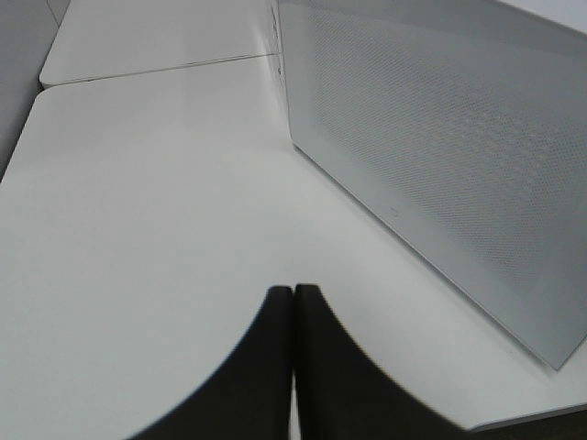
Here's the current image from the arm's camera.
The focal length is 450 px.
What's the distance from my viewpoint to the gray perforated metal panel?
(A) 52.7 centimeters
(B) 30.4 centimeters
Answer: B
